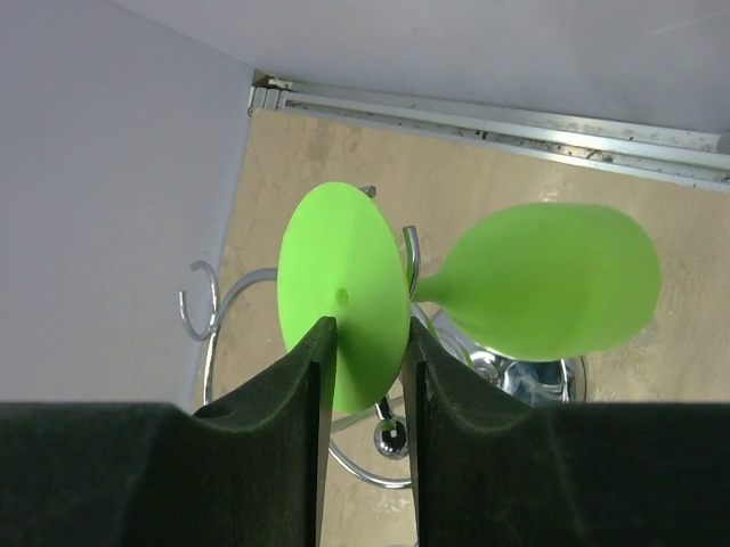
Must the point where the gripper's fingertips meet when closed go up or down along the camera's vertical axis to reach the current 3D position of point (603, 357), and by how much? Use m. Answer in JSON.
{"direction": "down", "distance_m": 0.042}

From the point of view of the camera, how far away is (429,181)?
1.420ft

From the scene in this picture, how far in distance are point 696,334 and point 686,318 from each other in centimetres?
1.2

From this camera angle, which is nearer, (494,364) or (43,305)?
(494,364)

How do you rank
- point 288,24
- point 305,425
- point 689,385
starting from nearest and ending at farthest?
point 305,425, point 689,385, point 288,24

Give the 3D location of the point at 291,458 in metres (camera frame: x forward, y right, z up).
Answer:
(0.068, -0.012, -0.027)

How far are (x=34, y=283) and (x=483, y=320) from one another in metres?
0.558

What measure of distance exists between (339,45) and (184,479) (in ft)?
1.473

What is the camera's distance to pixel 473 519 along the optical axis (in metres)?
0.058

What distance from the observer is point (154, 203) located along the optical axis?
594 mm

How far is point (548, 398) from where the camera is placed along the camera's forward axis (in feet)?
1.124

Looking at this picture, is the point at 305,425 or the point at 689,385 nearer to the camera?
the point at 305,425

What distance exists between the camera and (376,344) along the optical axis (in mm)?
133

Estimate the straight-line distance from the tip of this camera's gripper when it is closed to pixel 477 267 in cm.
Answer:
7.1

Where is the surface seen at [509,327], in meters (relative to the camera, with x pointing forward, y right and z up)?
(0.197, 0.060, -0.021)

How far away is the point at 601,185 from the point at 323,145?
0.312 m

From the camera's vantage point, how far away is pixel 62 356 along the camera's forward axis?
1.883 feet

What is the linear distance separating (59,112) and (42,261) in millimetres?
173

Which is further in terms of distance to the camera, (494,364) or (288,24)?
(288,24)

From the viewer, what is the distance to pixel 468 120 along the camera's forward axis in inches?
16.96

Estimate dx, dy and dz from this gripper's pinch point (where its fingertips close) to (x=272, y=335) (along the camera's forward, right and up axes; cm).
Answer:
(43.1, -12.9, -5.7)

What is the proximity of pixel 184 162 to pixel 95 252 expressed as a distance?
0.533 ft

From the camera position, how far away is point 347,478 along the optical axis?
19.44 inches

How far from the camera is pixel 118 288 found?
59.7 centimetres

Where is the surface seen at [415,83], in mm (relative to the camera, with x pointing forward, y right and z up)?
(451, 44, 198)

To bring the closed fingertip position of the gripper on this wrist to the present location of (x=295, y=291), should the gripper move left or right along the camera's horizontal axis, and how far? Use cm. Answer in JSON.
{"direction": "left", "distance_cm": 2.7}

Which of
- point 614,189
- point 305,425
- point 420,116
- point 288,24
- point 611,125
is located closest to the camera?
point 305,425
